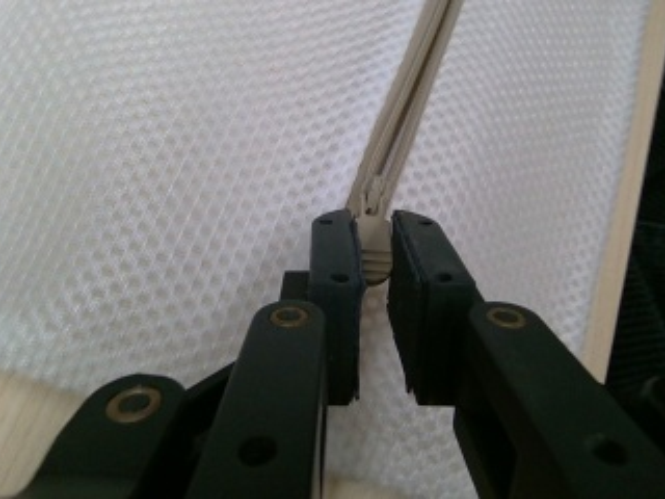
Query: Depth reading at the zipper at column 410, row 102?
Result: About 0.146 metres.
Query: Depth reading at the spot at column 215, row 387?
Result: About 0.070 metres.
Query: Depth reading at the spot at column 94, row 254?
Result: About 0.119 metres.
